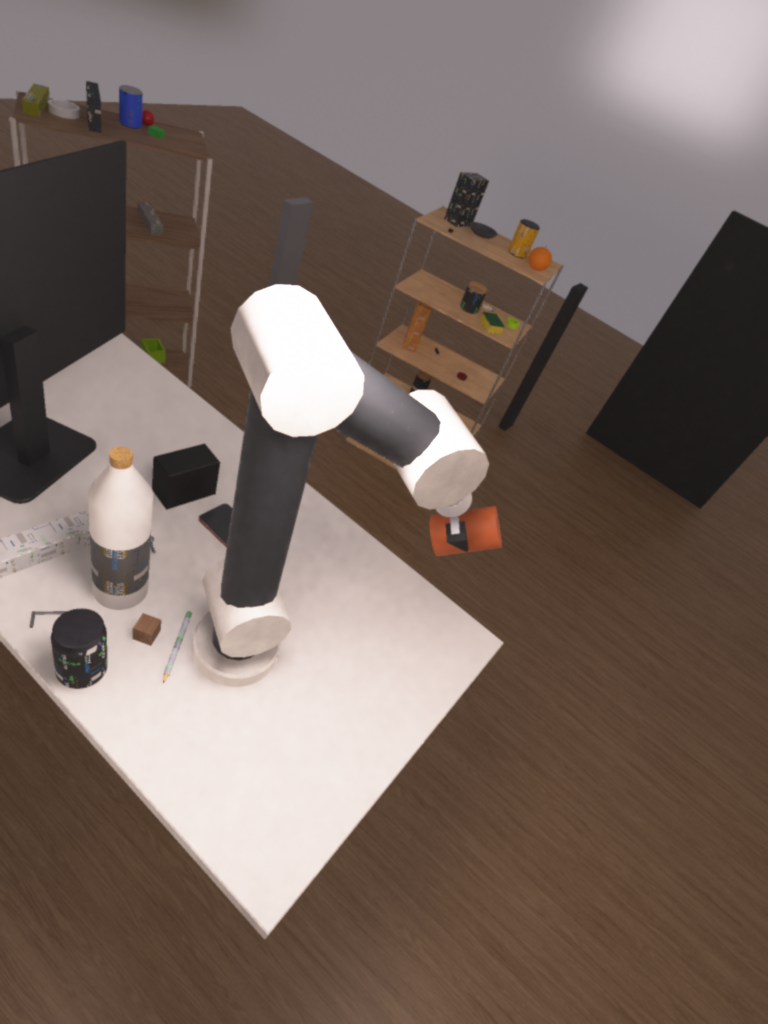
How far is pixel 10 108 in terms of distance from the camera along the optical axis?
4351 mm

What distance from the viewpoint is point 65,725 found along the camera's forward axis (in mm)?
1646

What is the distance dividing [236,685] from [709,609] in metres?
2.461

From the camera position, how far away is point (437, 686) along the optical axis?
1112 millimetres

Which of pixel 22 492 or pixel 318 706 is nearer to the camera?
pixel 318 706

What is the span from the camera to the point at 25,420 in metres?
1.102

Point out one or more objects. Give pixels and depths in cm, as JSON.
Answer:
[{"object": "bottle", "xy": [120, 532], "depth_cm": 90.2}, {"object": "pen", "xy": [177, 645], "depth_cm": 100.9}]

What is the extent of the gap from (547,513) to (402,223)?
3.250 metres

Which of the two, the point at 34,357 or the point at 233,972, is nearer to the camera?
the point at 34,357

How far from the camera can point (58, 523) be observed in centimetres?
107.0

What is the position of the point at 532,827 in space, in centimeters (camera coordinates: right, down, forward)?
(43.9, 93.4, 182.7)

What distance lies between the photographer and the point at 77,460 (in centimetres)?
122.0

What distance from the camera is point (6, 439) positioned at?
1.204m

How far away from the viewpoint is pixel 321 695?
1033mm

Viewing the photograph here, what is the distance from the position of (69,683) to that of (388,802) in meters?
1.128

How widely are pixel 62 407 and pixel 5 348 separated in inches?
13.02

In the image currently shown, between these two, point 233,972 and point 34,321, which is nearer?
point 34,321

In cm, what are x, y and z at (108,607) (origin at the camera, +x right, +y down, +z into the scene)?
(-45.9, 15.9, 102.8)
